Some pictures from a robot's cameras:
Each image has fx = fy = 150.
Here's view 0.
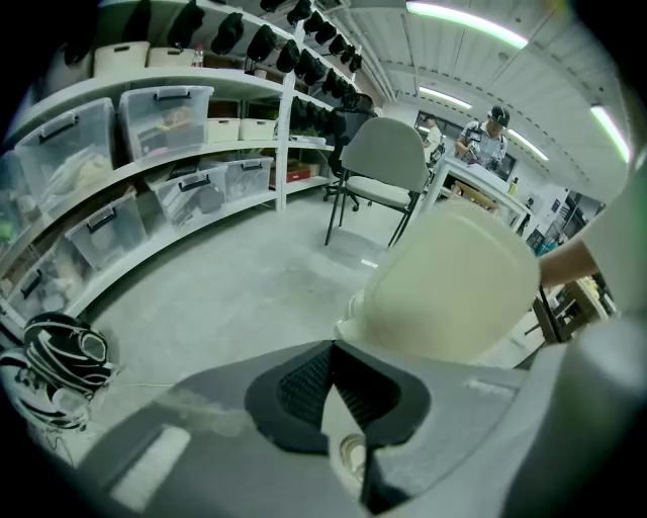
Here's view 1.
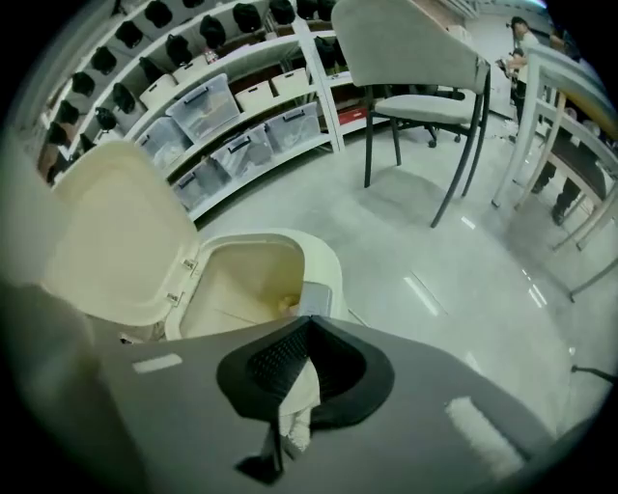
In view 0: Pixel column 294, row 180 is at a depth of 154.6 centimetres.
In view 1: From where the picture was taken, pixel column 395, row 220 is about 60.8 centimetres away.
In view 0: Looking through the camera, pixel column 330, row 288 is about 80.1 centimetres away.
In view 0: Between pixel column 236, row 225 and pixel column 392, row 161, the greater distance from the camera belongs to pixel column 236, row 225.
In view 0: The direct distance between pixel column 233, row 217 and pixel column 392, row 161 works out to 125.9 centimetres.
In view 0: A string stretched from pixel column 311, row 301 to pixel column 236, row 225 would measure 89.6 centimetres.
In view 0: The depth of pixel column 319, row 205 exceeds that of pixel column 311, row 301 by 87.3 centimetres.
